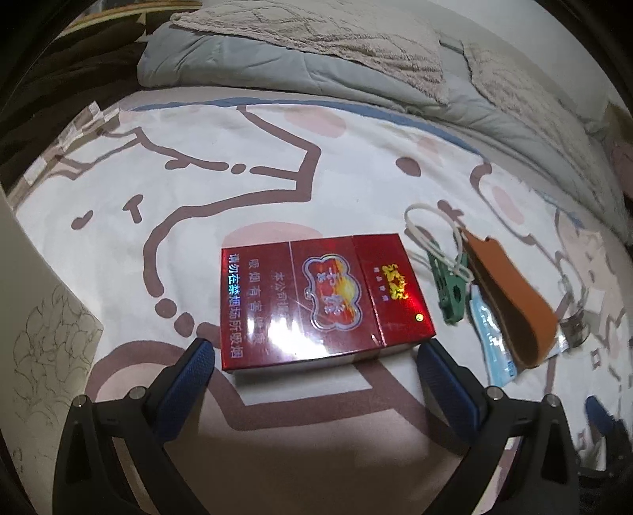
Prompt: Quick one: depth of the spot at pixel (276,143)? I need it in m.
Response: Its depth is about 0.191 m.

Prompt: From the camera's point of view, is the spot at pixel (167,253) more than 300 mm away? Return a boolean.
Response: false

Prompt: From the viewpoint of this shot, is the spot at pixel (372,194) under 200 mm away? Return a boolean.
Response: true

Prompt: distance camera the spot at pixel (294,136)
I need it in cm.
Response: 19.5 cm from the camera.

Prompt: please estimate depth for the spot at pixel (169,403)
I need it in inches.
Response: Roughly 2.5 in from the viewpoint.

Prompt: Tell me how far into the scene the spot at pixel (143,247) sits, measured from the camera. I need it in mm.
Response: That's 127 mm.

